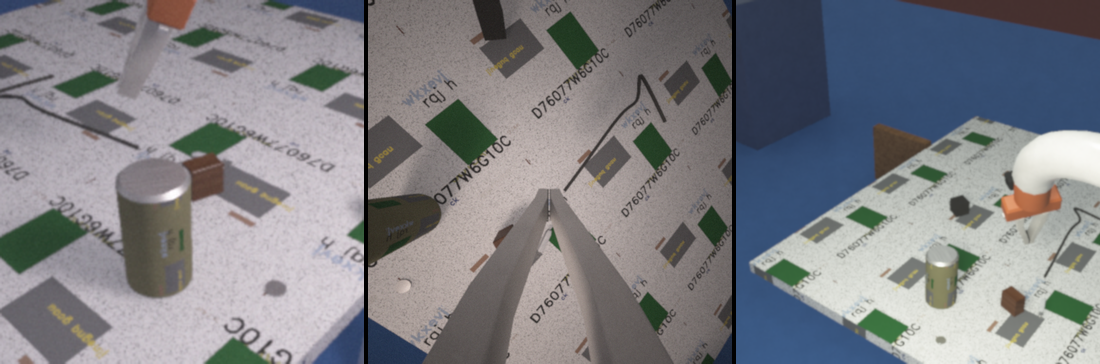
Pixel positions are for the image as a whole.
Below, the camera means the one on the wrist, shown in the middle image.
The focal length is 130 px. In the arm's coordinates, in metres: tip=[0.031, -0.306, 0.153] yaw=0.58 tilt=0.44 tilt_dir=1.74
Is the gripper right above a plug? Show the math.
Plug: at (543, 243)
Where the gripper would land: (537, 190)
Gap right in the image ~ 0.009 m
Gap up in the image ~ -0.096 m
Image right, in the arm's axes = (cos(yaw), sin(yaw)) = (cos(0.58), sin(0.58)) = (0.836, 0.548)
Image up, in the arm's axes = (-sin(yaw), cos(yaw)) = (-0.548, 0.836)
Move = gap right * image right + gap up * image up = 0.009 * (0.836, 0.548) + (-0.096) * (-0.548, 0.836) = (0.060, -0.075) m
Target = tip + move = (0.031, -0.306) + (0.060, -0.075) = (0.091, -0.381) m
Length of the move = sqrt(0.060**2 + (-0.075)**2) = 0.096 m
Lined up (within 0.02 m)? 0.096 >= 0.02, so no
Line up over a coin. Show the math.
Coin: at (403, 285)
Where the gripper would land: (537, 190)
Gap right in the image ~ -0.210 m
Gap up in the image ~ -0.147 m
Image right, in the arm's axes = (cos(yaw), sin(yaw)) = (cos(0.58), sin(0.58)) = (0.836, 0.548)
Image up, in the arm's axes = (-sin(yaw), cos(yaw)) = (-0.548, 0.836)
Move = gap right * image right + gap up * image up = -0.210 * (0.836, 0.548) + (-0.147) * (-0.548, 0.836) = (-0.095, -0.238) m
Target = tip + move = (0.031, -0.306) + (-0.095, -0.238) = (-0.064, -0.544) m
Length of the move = sqrt((-0.095)**2 + (-0.238)**2) = 0.256 m
Lined up before moving (within 0.02 m)? 0.256 >= 0.02, so no
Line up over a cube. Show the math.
Cube: at (490, 19)
Where the gripper would land: (537, 190)
Gap right in the image ~ -0.076 m
Gap up in the image ~ 0.261 m
Image right, in the arm's axes = (cos(yaw), sin(yaw)) = (cos(0.58), sin(0.58)) = (0.836, 0.548)
Image up, in the arm's axes = (-sin(yaw), cos(yaw)) = (-0.548, 0.836)
Move = gap right * image right + gap up * image up = -0.076 * (0.836, 0.548) + 0.261 * (-0.548, 0.836) = (-0.207, 0.177) m
Target = tip + move = (0.031, -0.306) + (-0.207, 0.177) = (-0.176, -0.129) m
Length of the move = sqrt((-0.207)**2 + 0.177**2) = 0.272 m
Lined up before moving (within 0.02 m)? 0.272 >= 0.02, so no
